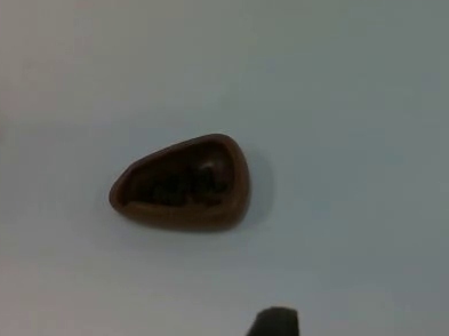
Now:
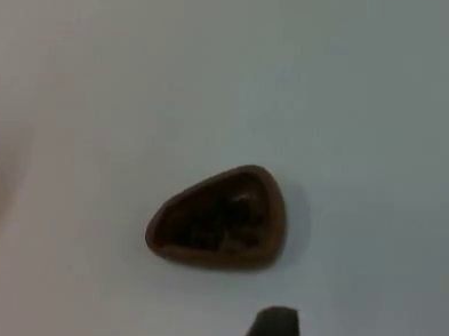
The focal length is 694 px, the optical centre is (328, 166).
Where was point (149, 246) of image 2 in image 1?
[112, 205]
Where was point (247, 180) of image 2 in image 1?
[213, 149]
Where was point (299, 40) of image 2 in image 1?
[268, 32]
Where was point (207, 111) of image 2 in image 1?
[176, 91]
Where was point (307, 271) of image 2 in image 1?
[269, 232]
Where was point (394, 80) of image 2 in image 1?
[358, 67]
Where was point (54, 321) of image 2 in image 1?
[12, 277]
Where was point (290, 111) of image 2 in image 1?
[257, 92]
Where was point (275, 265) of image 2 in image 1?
[238, 226]
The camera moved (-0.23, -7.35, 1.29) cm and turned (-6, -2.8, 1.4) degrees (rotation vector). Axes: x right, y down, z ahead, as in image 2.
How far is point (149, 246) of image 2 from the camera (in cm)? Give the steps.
In image 1: (112, 205)
Lens distortion: small
Corrected for the turn = (112, 205) rotated by (6, 2.8, -1.4) degrees = (149, 137)
Parallax in y = 137 − 246 = -109 px
Pixels from centre = 137 − 166 = -29 px
Depth = (focal length × move down − pixels from centre × move ahead) ÷ parallax = (694 × (-7.35) − (-29) × 1.29) ÷ (-109) = (-5100.9 − (-37.41)) ÷ (-109) = -5063.49 ÷ (-109) = 46.5 cm
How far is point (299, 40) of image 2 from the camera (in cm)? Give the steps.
In image 1: (268, 32)
Lens distortion: small
Corrected for the turn = (268, 32) rotated by (6, 2.8, -1.4) degrees = (297, -44)
Parallax in y = -44 − 40 = -84 px
Pixels from centre = -44 − 166 = -210 px
Depth = (focal length × move down − pixels from centre × move ahead) ÷ parallax = (694 × (-7.35) − (-210) × 1.29) ÷ (-84) = (-5100.9 − (-270.9)) ÷ (-84) = -4830 ÷ (-84) = 57.5 cm
